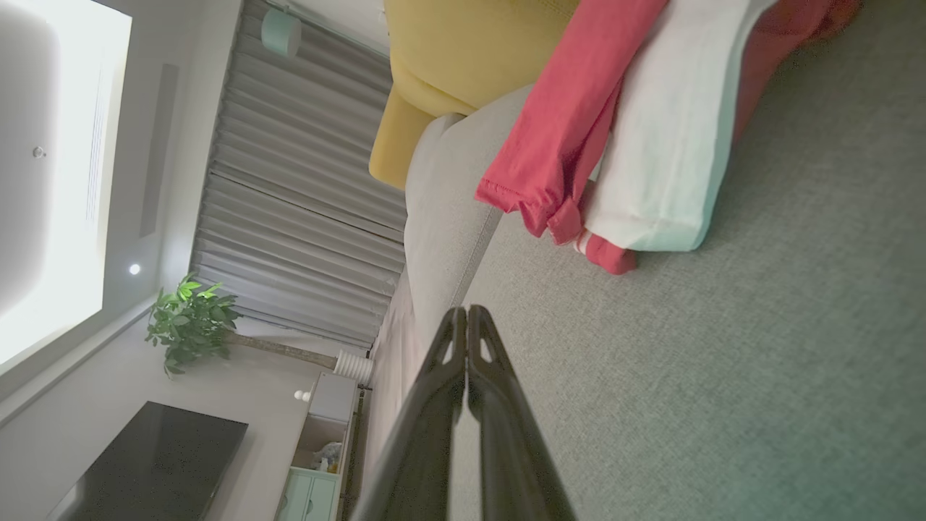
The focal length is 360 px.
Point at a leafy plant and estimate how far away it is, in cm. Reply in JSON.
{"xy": [191, 319], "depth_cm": 289.2}
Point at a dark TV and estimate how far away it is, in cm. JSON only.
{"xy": [153, 478], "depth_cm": 205.9}
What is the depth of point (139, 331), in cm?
311.8
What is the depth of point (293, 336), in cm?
401.1
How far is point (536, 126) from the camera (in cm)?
22.0
